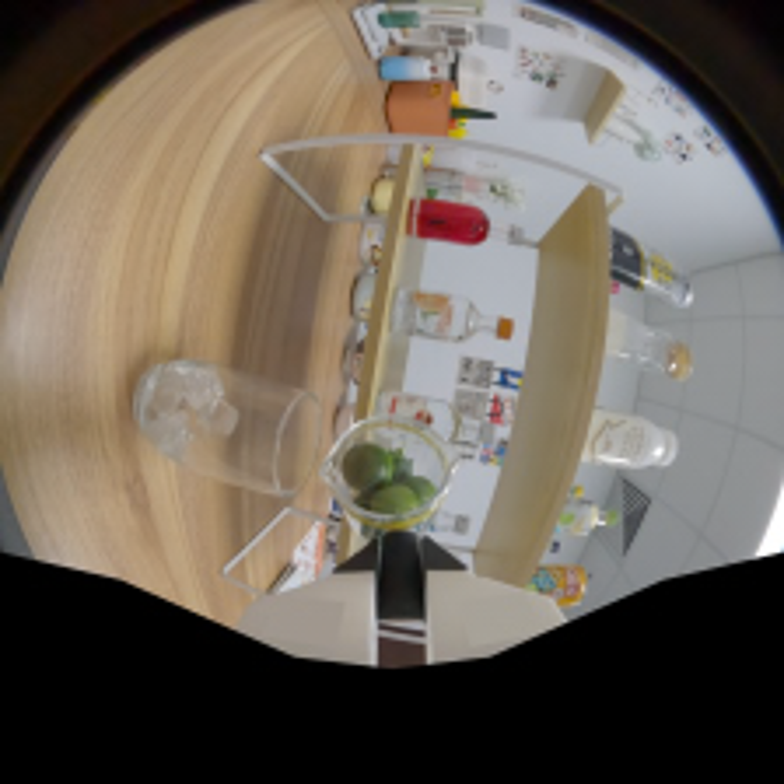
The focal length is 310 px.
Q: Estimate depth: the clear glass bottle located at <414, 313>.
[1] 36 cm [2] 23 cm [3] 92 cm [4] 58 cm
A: 2
